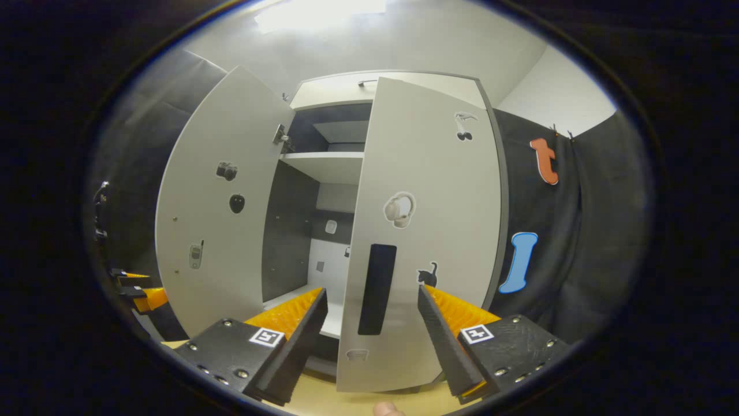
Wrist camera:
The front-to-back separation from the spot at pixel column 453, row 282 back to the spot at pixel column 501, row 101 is 0.941 meters.
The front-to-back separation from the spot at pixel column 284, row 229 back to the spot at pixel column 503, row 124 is 0.121 meters.
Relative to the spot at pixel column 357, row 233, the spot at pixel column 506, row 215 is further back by 0.042 meters.
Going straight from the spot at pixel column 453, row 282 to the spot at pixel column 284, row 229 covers 0.447 meters.
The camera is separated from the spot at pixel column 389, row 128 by 0.238 meters.
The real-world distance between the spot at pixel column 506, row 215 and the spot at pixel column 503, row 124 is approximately 0.690 meters.
